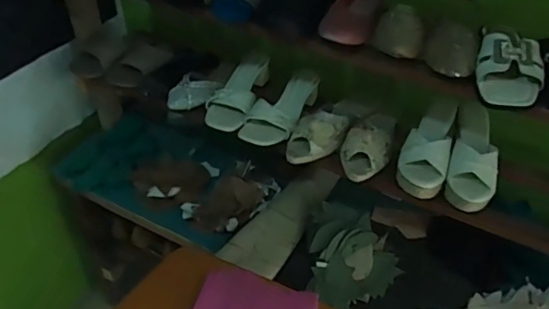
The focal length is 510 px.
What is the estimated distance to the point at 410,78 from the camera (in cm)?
78.5

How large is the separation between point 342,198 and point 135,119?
604 mm

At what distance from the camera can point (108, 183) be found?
3.910ft

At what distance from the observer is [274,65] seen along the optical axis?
3.771 ft

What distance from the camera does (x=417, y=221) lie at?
116.2cm

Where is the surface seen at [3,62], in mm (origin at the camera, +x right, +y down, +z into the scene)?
(-593, -200, 1107)

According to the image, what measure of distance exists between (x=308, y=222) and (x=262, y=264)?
133mm

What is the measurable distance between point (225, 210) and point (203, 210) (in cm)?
5.1

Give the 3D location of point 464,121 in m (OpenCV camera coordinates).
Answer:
(0.350, -0.061, 0.931)

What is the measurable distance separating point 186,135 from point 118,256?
48.3 cm

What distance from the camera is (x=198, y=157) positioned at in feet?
4.261

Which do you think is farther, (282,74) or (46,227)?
(46,227)

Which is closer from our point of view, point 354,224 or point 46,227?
point 354,224

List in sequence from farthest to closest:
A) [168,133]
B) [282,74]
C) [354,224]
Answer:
[168,133] > [282,74] > [354,224]

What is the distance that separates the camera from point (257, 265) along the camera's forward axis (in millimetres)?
1025

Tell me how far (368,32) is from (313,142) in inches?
8.89

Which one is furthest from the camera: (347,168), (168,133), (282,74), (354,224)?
(168,133)

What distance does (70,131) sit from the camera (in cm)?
136.6

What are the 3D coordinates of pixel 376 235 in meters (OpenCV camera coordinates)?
(0.215, 0.172, 1.074)

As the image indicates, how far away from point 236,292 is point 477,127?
0.530 m

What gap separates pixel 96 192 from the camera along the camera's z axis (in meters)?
1.182

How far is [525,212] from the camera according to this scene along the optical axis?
3.894 feet

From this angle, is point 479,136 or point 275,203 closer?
point 479,136
